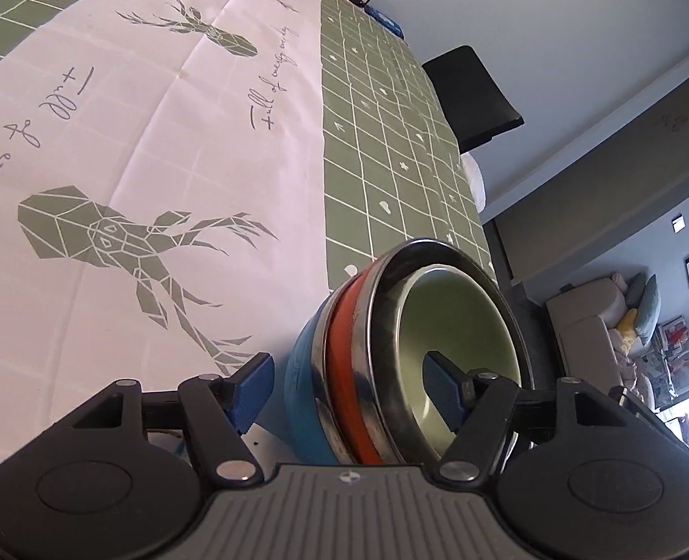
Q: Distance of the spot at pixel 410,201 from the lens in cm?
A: 41.8
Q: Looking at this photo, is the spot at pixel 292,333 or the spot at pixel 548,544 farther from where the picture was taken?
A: spot at pixel 292,333
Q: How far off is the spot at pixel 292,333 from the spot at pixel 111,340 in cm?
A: 10.9
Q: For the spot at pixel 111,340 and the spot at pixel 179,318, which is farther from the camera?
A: spot at pixel 179,318
